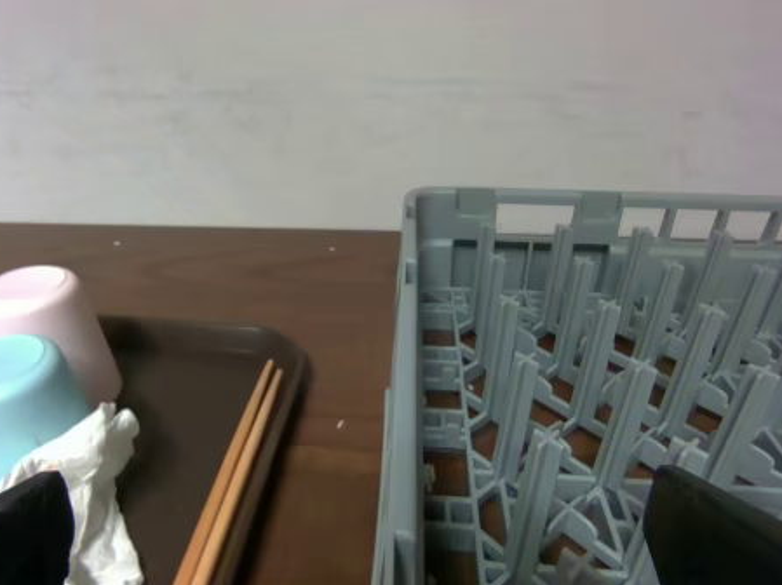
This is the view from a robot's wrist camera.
Operator: To move the brown tray seen at <192, 364> toward the middle of the image, do I slide it right or left?
Robot: Right
Operator: If you covered the left half of this photo with your hand, would most of the brown tray seen at <192, 364> still be visible?
Robot: No
